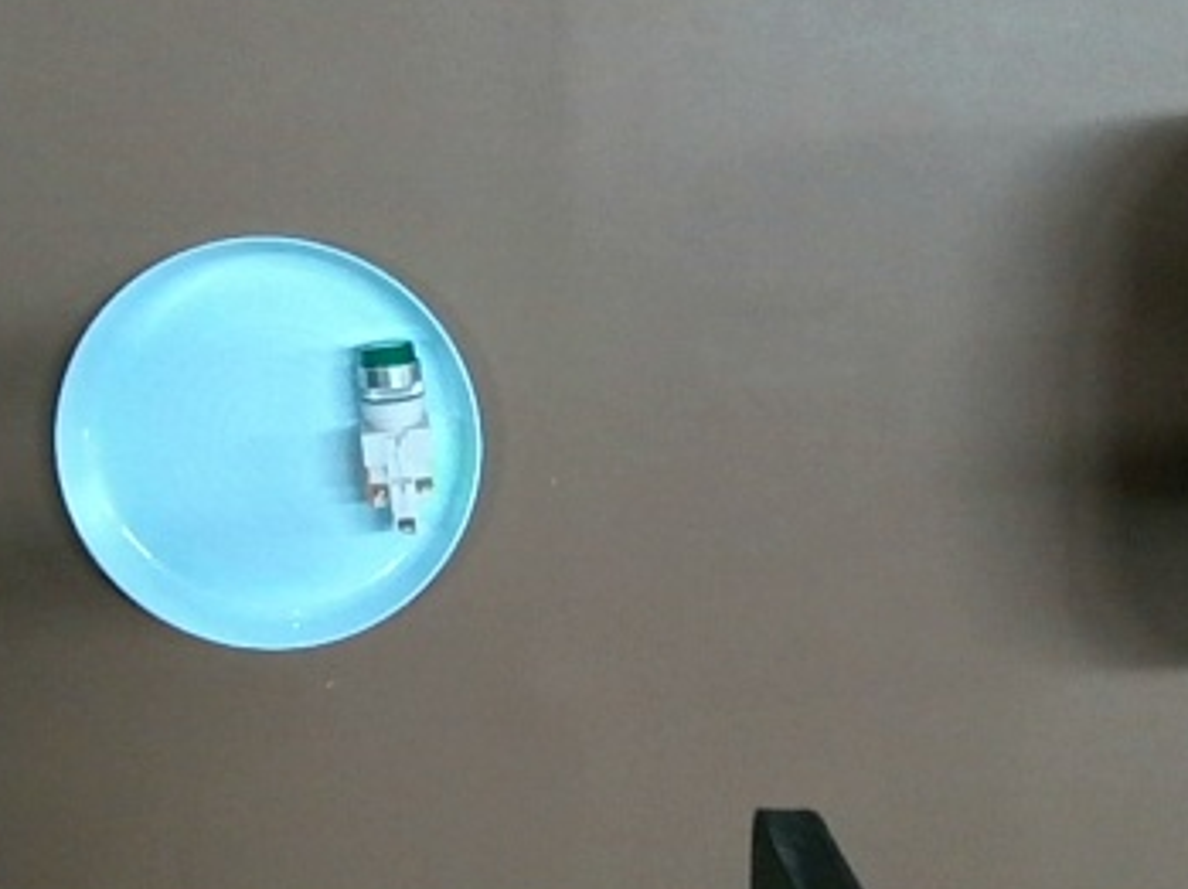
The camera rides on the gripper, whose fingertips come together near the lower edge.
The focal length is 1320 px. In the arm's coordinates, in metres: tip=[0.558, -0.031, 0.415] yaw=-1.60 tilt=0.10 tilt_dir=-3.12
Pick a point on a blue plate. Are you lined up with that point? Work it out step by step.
Blue plate: at (205, 403)
Where the gripper would land: (423, 313)
Gap right in the image ≈ -0.096 m
Gap up in the image ≈ -0.040 m
Image right, in the arm's axes = (cos(yaw), sin(yaw)) = (cos(-1.60), sin(-1.60)) = (-0.029, -1.000)
Image up, in the arm's axes = (-sin(yaw), cos(yaw)) = (1.000, -0.029)
Move = gap right * image right + gap up * image up = -0.096 * (-0.029, -1.000) + (-0.040) * (1.000, -0.029) = (-0.037, 0.097) m
Goal = tip + move = (0.558, -0.031) + (-0.037, 0.097) = (0.521, 0.066) m
Length of the move = sqrt((-0.037)^2 + 0.097^2) = 0.104 m
Lined up (within 0.02 m)? 0.104 >= 0.02, so no
